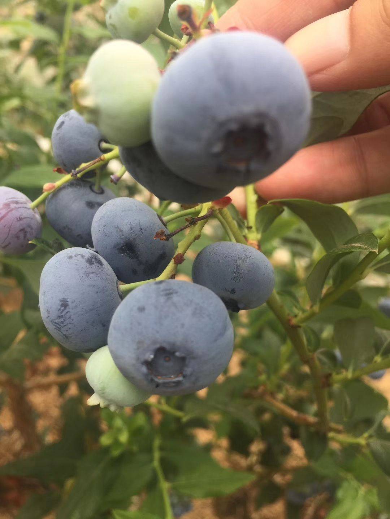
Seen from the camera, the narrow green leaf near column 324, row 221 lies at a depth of 4.7 in.
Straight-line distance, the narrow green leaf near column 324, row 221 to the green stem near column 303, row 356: 1.1 in.
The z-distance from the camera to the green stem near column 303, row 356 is 4.9 in.
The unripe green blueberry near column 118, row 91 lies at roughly 2.8 in from the camera.
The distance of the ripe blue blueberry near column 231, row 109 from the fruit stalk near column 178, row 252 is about 1.1 in.
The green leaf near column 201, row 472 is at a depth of 6.0 in.
